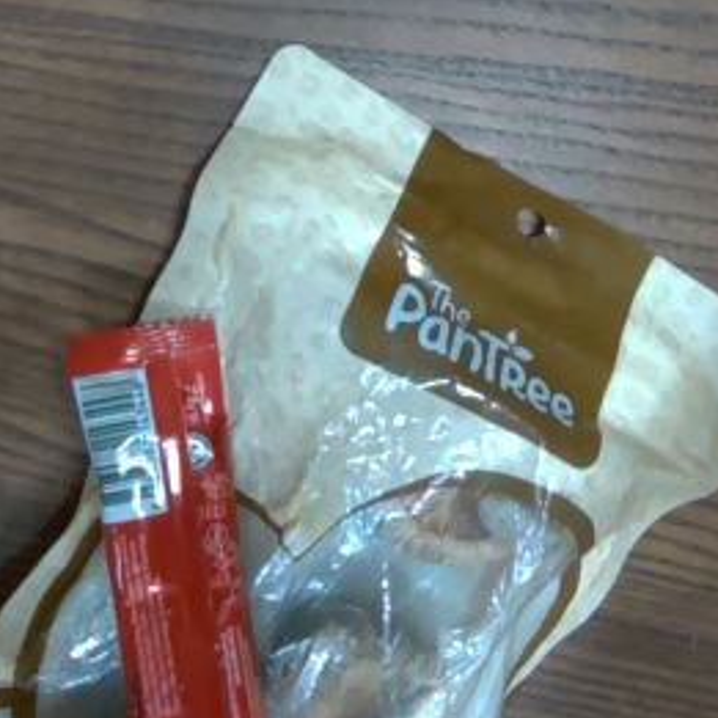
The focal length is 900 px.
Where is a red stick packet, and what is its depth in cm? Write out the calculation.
Position in the image: (147, 370)
Opposite edges: (108, 558), (238, 539)
Apparent size = sqrt((238 - 108)^2 + (558 - 539)^2) = 131 px
Real size ≈ 2.8 cm
Distance = focal length * real size / apparent size = 900 * 2.8 / 131 = 19.2 cm
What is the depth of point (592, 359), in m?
0.222
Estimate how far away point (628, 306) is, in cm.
23.1
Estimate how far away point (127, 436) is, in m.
0.195
